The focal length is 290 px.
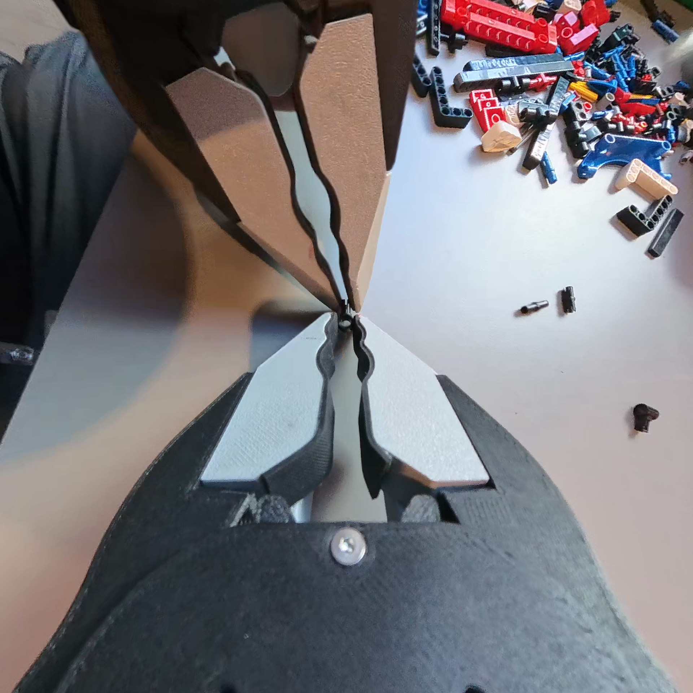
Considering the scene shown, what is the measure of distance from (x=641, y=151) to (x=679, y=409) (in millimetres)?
182

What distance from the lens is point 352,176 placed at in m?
0.106

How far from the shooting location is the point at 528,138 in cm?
20.4

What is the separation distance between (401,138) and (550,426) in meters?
0.198

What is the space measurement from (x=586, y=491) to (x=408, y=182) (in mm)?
205

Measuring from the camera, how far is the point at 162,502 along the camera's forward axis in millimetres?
60

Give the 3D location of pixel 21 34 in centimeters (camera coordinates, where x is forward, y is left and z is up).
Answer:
(90.6, 101.4, 97.4)

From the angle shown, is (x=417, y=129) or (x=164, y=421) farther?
(x=417, y=129)

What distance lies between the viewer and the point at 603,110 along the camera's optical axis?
0.218 meters

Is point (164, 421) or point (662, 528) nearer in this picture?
point (164, 421)

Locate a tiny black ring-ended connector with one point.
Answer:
(345,321)

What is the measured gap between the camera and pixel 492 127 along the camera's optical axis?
18.5cm

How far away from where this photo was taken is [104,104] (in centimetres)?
25.5

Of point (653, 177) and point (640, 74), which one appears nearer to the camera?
point (653, 177)

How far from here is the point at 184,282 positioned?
146 mm

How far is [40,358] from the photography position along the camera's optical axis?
12.8cm

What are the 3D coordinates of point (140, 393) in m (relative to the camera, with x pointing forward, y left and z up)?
(0.132, 0.093, -0.022)

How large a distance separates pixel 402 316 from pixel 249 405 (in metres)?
0.104

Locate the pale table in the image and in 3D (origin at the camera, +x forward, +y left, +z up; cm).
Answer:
(469, 356), at (16.4, -6.9, -0.6)
